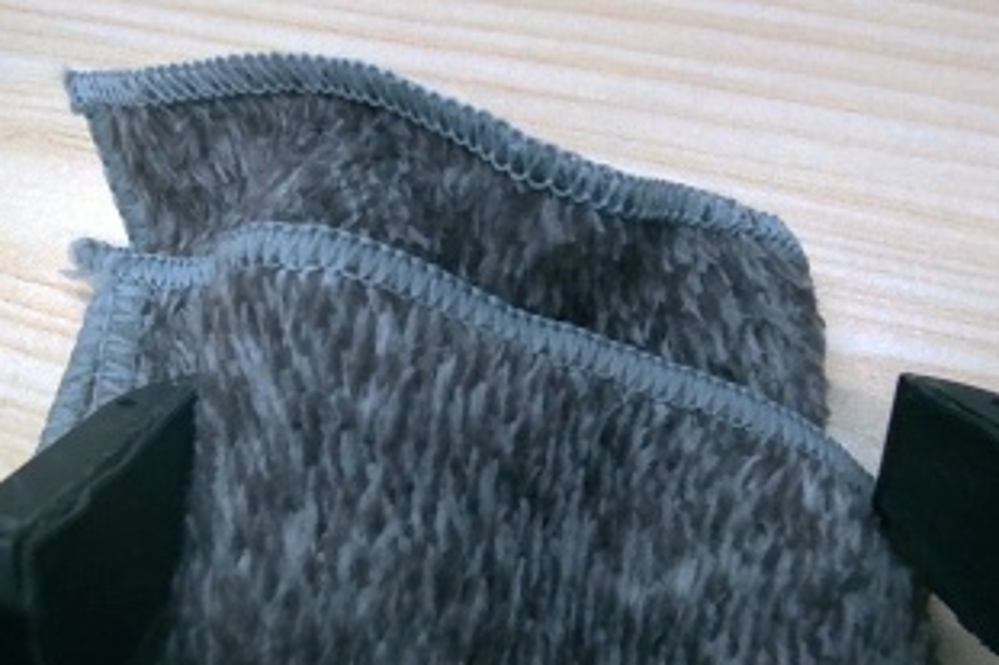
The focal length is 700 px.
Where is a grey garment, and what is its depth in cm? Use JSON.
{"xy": [252, 136], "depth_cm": 8.6}
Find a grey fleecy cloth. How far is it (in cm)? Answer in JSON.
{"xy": [534, 538], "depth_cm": 6.6}
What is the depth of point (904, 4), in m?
0.145
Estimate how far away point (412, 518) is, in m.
0.060
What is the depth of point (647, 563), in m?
0.071
